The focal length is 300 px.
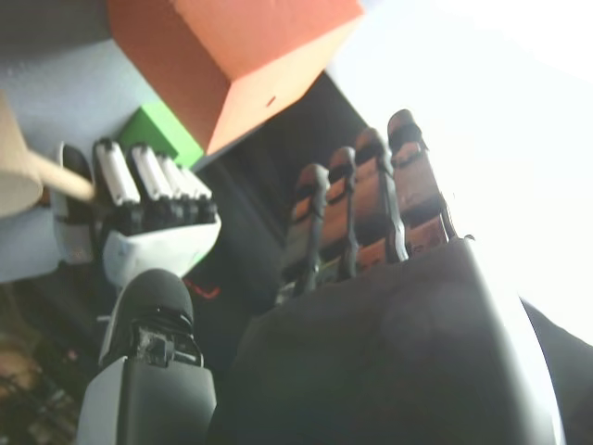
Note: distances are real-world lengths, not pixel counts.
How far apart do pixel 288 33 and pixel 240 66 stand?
33 mm

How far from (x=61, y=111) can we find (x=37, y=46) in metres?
0.078

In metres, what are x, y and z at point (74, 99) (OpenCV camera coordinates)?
(-0.192, -0.108, 0.237)

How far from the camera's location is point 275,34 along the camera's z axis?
0.147 meters

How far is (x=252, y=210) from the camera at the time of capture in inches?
37.02

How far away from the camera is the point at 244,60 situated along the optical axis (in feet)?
0.457

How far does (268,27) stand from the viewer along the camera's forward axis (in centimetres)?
14.6

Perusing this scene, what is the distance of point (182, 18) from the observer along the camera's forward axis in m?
0.130

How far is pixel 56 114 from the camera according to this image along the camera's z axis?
23.6 centimetres

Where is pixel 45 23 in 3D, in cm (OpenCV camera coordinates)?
(-15.1, -11.9, 16.3)

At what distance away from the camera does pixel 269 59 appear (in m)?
0.145

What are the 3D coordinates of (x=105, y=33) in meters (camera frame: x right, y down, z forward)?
(-0.142, -0.136, 0.200)

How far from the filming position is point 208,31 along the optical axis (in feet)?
0.439

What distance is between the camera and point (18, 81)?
18.3 cm
